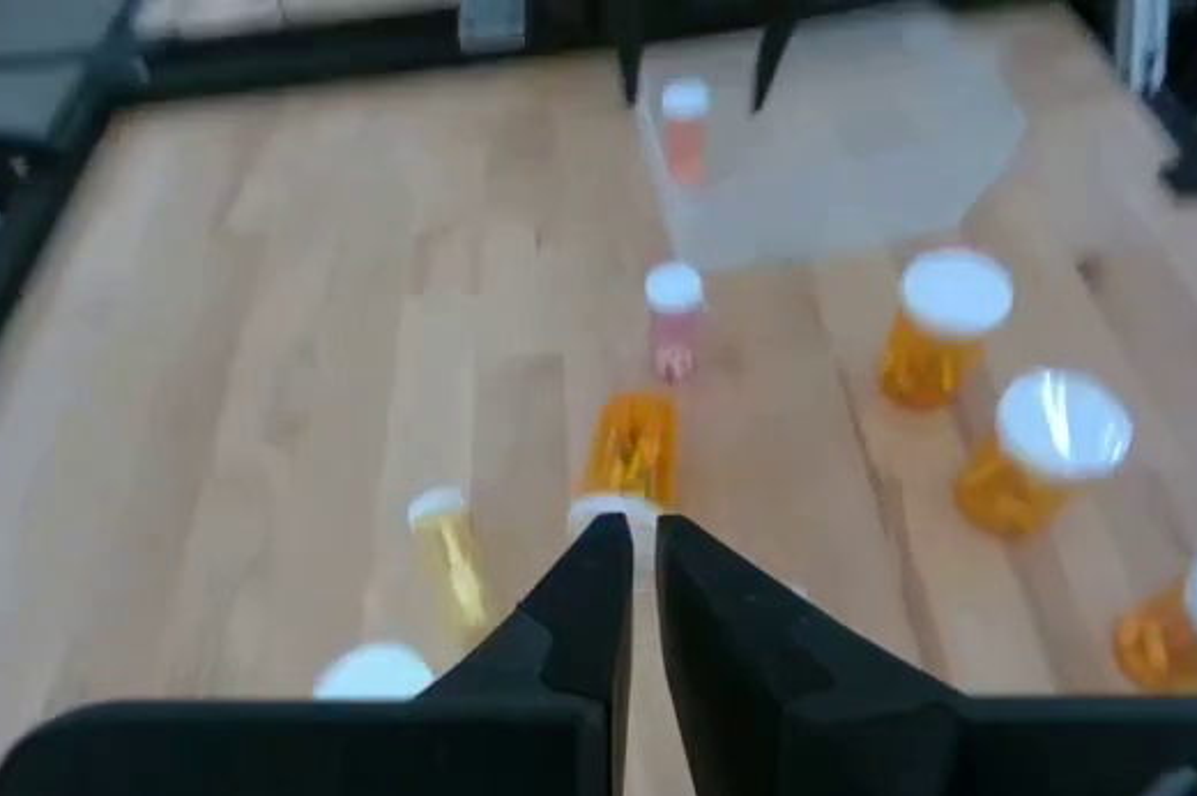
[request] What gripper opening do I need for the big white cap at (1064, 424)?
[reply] approximately 0.047 m
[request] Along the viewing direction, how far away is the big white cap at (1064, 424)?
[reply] approximately 0.275 m
